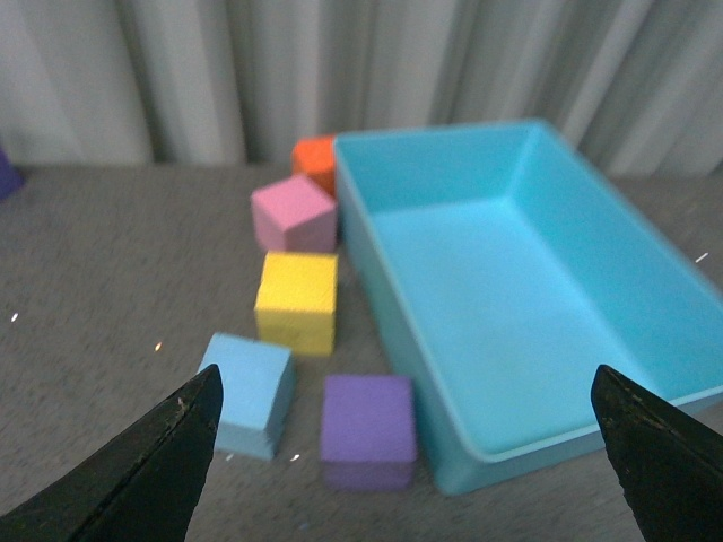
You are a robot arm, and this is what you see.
From the viewpoint of this photo, the spot at [279, 193] is 42.3 centimeters away.
In camera coordinates, the spot at [597, 84] has a depth of 54.8 centimeters.
From the look of it, the spot at [212, 184] is 52.7 centimeters from the camera.
The image puts the spot at [398, 420] at a depth of 28.3 centimeters.
The depth of the spot at [574, 20] minus the depth of the spot at [314, 337] comes out to 16.9 centimeters.
The estimated distance from the spot at [314, 337] to the spot at [398, 420] is 10.6 centimeters.
The estimated depth of the spot at [549, 221] from the camera is 48.4 centimeters.
